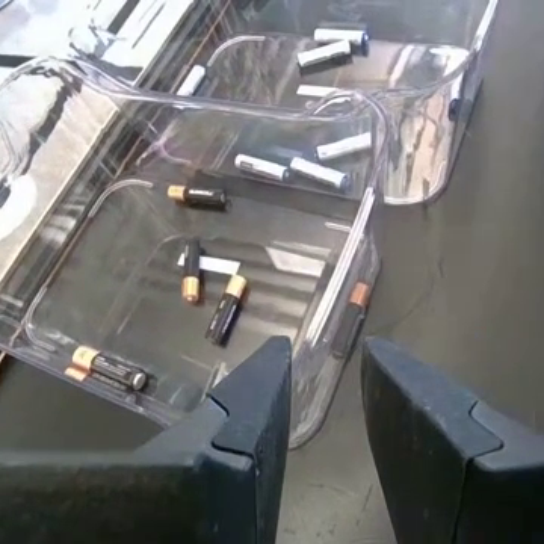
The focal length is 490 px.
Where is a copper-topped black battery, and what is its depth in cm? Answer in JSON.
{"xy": [195, 197], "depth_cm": 35.0}
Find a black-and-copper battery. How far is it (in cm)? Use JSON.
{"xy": [225, 312], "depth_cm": 30.3}
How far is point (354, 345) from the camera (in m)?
0.283
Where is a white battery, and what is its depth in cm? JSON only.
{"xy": [357, 144], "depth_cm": 34.0}
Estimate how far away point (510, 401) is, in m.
0.247
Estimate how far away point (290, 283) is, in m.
0.310
